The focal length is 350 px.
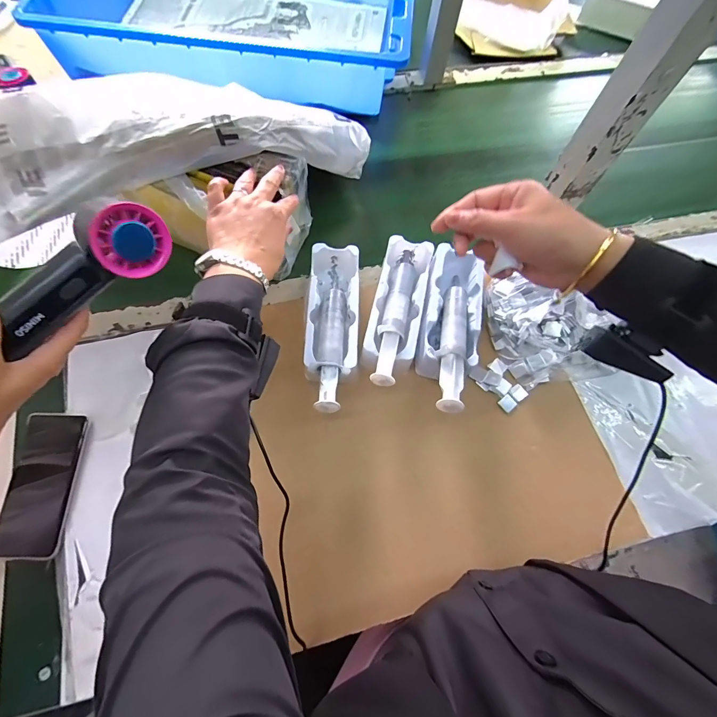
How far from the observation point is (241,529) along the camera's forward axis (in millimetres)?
224

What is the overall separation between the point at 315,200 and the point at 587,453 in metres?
0.586

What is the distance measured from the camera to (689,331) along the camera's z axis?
0.908 feet

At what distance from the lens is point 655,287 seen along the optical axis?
0.912 ft

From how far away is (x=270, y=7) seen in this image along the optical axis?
0.791 m

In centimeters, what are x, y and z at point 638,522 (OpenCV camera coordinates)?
(33.9, 19.8, 42.6)

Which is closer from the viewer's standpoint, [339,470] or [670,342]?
[670,342]

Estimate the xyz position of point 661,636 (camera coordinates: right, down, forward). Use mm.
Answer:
(169, 155, 197)

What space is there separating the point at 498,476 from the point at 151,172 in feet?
1.898

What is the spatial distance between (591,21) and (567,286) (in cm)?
97.1

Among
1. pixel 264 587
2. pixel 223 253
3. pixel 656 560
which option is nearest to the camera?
pixel 264 587

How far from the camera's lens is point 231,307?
0.323 metres

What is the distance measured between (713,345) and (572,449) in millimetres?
225

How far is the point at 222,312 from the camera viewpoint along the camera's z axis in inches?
12.56

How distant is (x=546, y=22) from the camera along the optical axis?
741 mm

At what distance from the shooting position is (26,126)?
1.382 ft

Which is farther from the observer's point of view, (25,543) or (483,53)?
(483,53)

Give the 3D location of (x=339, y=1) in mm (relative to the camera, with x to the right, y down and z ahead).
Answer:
(-45, -830, 820)

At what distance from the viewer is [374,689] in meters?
0.216

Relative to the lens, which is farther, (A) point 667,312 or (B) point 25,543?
(B) point 25,543

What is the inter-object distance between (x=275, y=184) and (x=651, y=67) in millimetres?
379

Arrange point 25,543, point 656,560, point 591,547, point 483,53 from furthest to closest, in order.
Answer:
1. point 656,560
2. point 483,53
3. point 25,543
4. point 591,547

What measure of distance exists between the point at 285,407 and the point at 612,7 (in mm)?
1092
